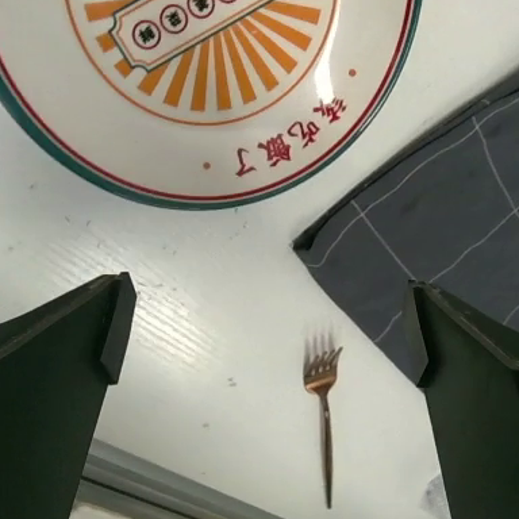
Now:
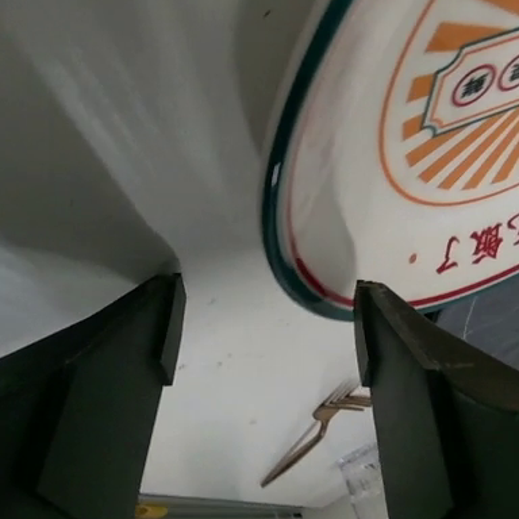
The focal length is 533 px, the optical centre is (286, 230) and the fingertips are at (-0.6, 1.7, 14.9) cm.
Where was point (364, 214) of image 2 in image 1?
[141, 136]
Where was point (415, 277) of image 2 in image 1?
[219, 180]
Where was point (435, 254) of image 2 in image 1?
[229, 162]
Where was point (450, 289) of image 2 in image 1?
[257, 186]
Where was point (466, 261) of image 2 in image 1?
[263, 165]
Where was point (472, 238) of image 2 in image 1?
[260, 148]
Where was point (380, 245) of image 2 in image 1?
[171, 158]
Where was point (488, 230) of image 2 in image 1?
[272, 140]
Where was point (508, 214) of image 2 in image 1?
[284, 125]
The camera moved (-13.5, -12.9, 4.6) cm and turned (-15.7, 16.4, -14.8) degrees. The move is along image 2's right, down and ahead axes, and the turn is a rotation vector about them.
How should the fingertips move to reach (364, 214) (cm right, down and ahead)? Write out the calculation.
Same point in image 1: (141, 136)
Lens distortion: small
With the camera's turn undone = (141, 136) rotated by (15.7, -16.4, 14.8) degrees = (-9, -118)
Shift in x = -9 - 364 = -373 px
Pixels from centre = -9 - 286 = -295 px
Depth = (focal length * move right - pixels from centre * move ahead) / shift = (533 * (-13.5) - (-295) * 4.6) / (-373) = (-7195.5 - (-1357)) / (-373) = -5838.5 / (-373) = 15.7 cm
Right of the camera = (x - centre x) * depth / focal length = (364 - 286) * 15.7 / 533 = 2.3 cm
Down from the camera = (y - centre y) * depth / focal length = (214 - 230) * 15.7 / 533 = -0.5 cm
From the fingertips = (right, down, depth) - fingertips = (2.3, -0.5, 15.7) - (-0.6, 1.7, 14.9) = (2.9, -2.2, 0.8) cm
Between the fingers? no
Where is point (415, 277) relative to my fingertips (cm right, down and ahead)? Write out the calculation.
Same point in image 1: (219, 180)
Lens distortion: small
With the camera's turn undone = (219, 180) rotated by (15.7, -16.4, 14.8) degrees = (82, -26)
Shift in x = 82 - 415 = -333 px
Pixels from centre = 82 - 286 = -204 px
Depth = (focal length * move right - pixels from centre * move ahead) / shift = (533 * (-13.5) - (-204) * 4.6) / (-333) = (-7195.5 - (-938.4)) / (-333) = -6257.1 / (-333) = 18.8 cm
Right of the camera = (x - centre x) * depth / focal length = (415 - 286) * 18.8 / 533 = 4.6 cm
Down from the camera = (y - centre y) * depth / focal length = (277 - 230) * 18.8 / 533 = 1.7 cm
From the fingertips = (right, down, depth) - fingertips = (4.6, 1.7, 18.8) - (-0.6, 1.7, 14.9) = (5.2, 0.0, 3.9) cm
Between the fingers? no
